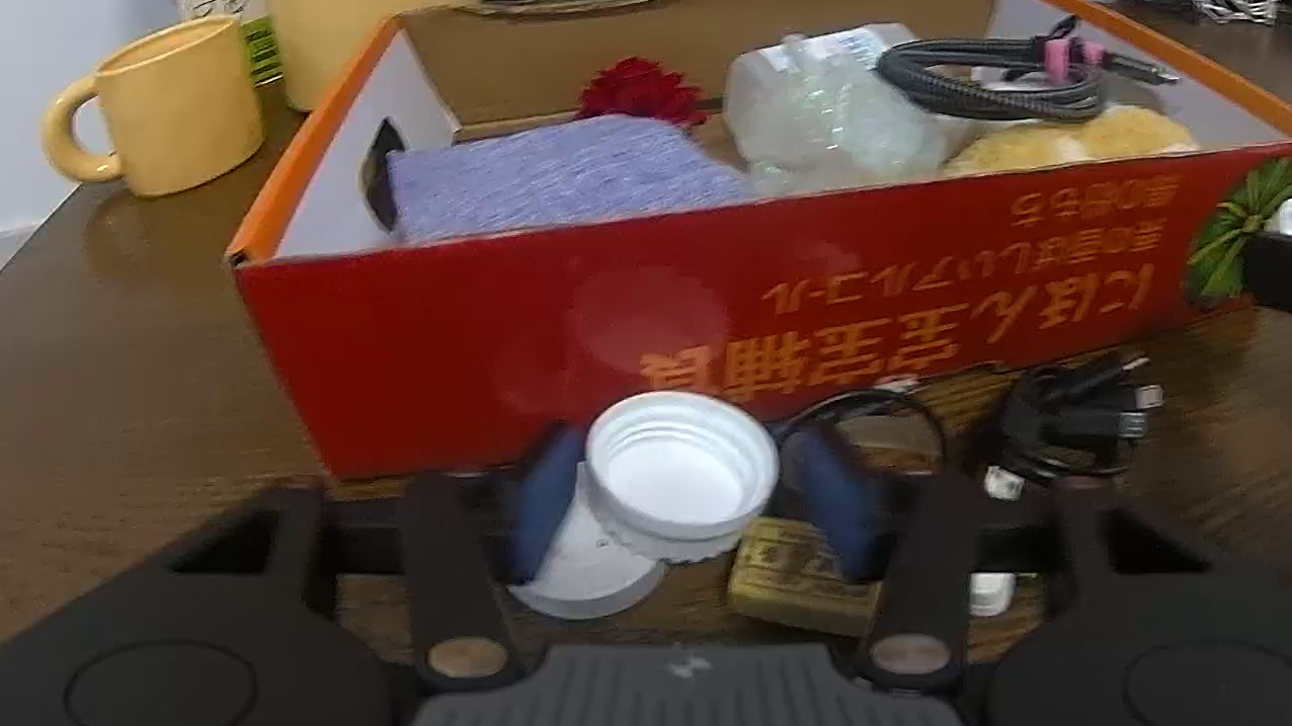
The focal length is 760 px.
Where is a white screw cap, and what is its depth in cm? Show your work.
Location: (682, 471)
Edges: (589, 433), (759, 513)
Apparent span = √((759 − 589)² + (513 − 433)²) = 188 px
True span ≈ 4.0 cm
Depth = focal length × true span ÷ apparent span = 760 × 4.0 ÷ 188 = 16.2 cm
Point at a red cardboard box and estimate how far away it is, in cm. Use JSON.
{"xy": [455, 324], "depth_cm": 15.8}
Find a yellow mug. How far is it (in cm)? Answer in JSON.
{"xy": [171, 122], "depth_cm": 32.8}
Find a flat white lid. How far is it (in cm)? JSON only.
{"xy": [596, 572], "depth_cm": 15.1}
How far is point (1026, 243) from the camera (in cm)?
17.8
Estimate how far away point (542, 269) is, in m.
0.154
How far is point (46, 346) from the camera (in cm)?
23.2
